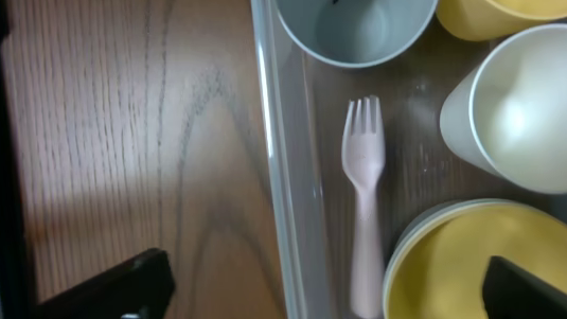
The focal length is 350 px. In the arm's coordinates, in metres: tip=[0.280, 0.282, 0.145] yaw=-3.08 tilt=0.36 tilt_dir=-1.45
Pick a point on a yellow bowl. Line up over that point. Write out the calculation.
Yellow bowl: pixel (467, 231)
Going straight down, the gripper lands at: (328, 189)
Gap right in the picture ≈ 0.092 m
Gap up in the picture ≈ -0.023 m
Picture right, in the arm's axes = (cos(yaw), sin(yaw)) = (cos(-3.08), sin(-3.08)) = (-0.998, -0.062)
Picture up, in the arm's axes = (-sin(yaw), cos(yaw)) = (0.062, -0.998)
Move = gap right × picture right + gap up × picture up = 0.092 × (-0.998, -0.062) + (-0.023) × (0.062, -0.998) = (-0.093, 0.017) m
New position = tip + move = (0.280, 0.282) + (-0.093, 0.017) = (0.187, 0.299) m
Length of the move = √((-0.093)² + 0.017²) = 0.095 m
Lined up already (within 0.02 m)? 0.095 ≥ 0.02, so no
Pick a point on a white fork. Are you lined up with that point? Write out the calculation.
White fork: pixel (364, 130)
Going straight down, the gripper lands at: (328, 189)
Gap right in the picture ≈ 0.025 m
Gap up in the picture ≈ 0.043 m
Picture right, in the arm's axes = (cos(yaw), sin(yaw)) = (cos(-3.08), sin(-3.08)) = (-0.998, -0.062)
Picture up, in the arm's axes = (-sin(yaw), cos(yaw)) = (0.062, -0.998)
Move = gap right × picture right + gap up × picture up = 0.025 × (-0.998, -0.062) + 0.043 × (0.062, -0.998) = (-0.022, -0.044) m
New position = tip + move = (0.280, 0.282) + (-0.022, -0.044) = (0.258, 0.238) m
Length of the move = √((-0.022)² + (-0.044)²) = 0.049 m
Lined up (within 0.02 m)? 0.049 ≥ 0.02, so no
